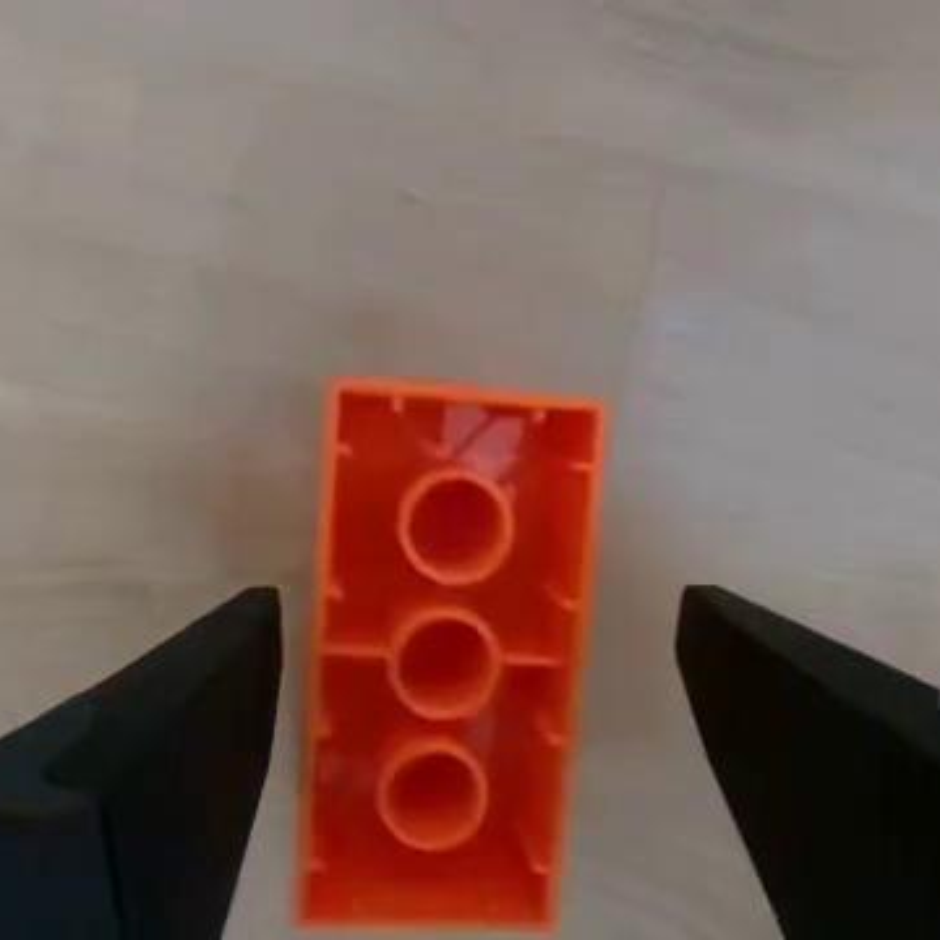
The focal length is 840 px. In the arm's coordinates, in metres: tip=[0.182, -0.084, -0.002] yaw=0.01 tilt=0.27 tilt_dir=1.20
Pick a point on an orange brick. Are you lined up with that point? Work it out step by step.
Orange brick: pixel (455, 685)
Going straight down, the gripper lands at: (479, 618)
Gap right in the picture ≈ -0.006 m
Gap up in the picture ≈ -0.002 m
Picture right, in the arm's axes = (cos(yaw), sin(yaw)) = (cos(0.01), sin(0.01)) = (1.000, 0.010)
Picture up, in the arm's axes = (-sin(yaw), cos(yaw)) = (-0.010, 1.000)
Move = gap right * picture right + gap up * picture up = -0.006 * (1.000, 0.010) + (-0.002) * (-0.010, 1.000) = (-0.006, -0.002) m
Target = tip + move = (0.182, -0.084) + (-0.006, -0.002) = (0.176, -0.086) m
Length of the move = sqrt((-0.006)^2 + (-0.002)^2) = 0.006 m
Lined up (within 0.02 m)? 0.006 < 0.02, so yes
